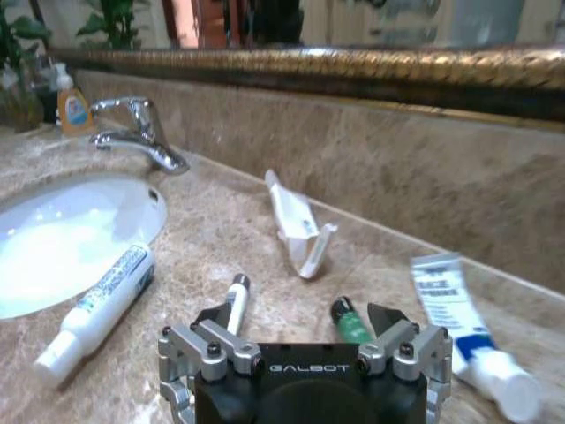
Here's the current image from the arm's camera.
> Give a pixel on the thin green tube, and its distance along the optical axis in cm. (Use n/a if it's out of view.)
(350,322), 26.7 cm
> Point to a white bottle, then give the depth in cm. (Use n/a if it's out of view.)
(99,306), 29.5 cm
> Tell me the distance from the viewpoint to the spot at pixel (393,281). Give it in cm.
Around 33.3 cm
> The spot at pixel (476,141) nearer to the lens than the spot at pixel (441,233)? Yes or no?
Yes
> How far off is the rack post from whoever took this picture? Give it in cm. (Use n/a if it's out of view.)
n/a
